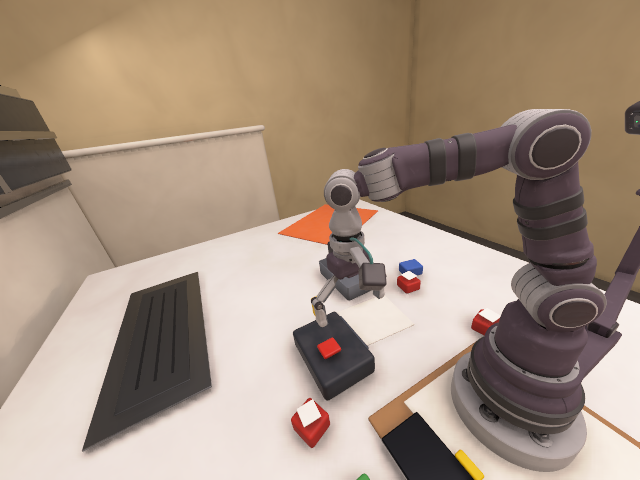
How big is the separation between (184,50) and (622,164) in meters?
2.826

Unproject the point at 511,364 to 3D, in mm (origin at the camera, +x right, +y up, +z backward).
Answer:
(261, -170, -332)

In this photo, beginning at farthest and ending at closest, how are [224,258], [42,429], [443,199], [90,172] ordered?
[443,199] → [90,172] → [224,258] → [42,429]

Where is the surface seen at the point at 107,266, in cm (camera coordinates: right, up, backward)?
(-121.9, -15.2, -139.7)

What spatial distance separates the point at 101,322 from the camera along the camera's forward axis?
746 mm

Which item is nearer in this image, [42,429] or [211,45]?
[42,429]

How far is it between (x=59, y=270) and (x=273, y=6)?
6.883 feet

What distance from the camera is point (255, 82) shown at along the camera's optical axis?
187.8 centimetres

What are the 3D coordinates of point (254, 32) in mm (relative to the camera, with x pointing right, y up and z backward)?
(-474, 1503, -1764)

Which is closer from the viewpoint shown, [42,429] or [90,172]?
[42,429]

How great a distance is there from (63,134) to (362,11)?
2.387m

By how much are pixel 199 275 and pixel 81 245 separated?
30.95 inches

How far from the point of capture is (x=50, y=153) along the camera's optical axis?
42.20 inches

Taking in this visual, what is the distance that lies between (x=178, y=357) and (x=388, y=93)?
2.750 meters

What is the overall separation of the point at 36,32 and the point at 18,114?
2.729 ft

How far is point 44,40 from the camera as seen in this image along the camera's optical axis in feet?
4.413

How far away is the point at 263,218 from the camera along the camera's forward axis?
209.1 cm

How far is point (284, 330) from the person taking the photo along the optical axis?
635mm

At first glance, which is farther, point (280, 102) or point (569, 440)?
point (280, 102)

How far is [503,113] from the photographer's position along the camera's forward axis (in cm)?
189.2

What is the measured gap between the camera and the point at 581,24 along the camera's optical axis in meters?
1.423

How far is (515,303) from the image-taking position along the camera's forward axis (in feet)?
1.124

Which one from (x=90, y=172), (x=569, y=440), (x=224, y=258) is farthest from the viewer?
(x=90, y=172)
